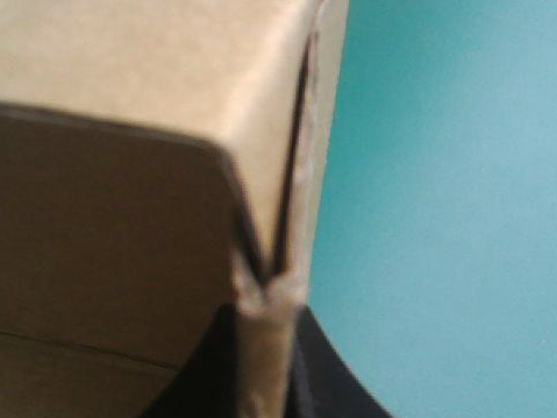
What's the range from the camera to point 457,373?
262 millimeters
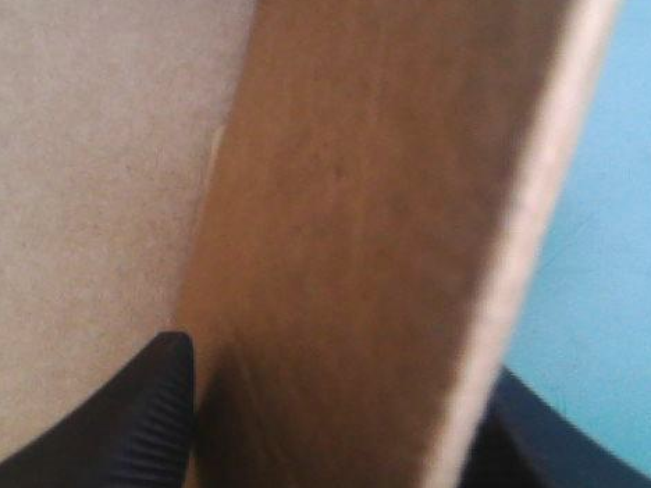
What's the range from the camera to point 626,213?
158 millimeters
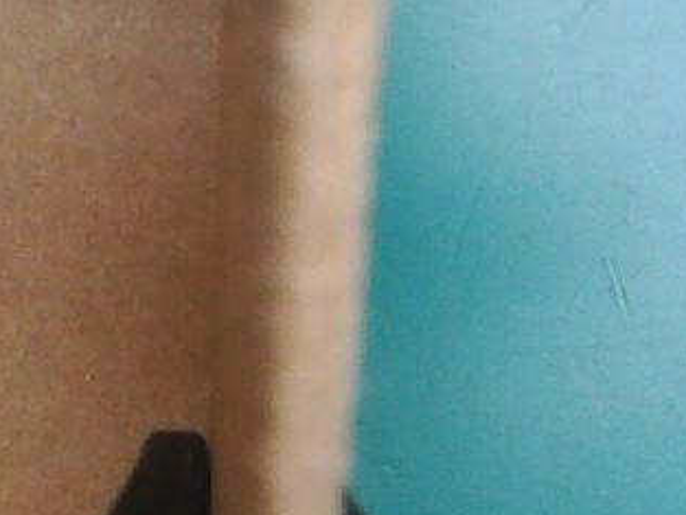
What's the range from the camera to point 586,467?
191 millimeters
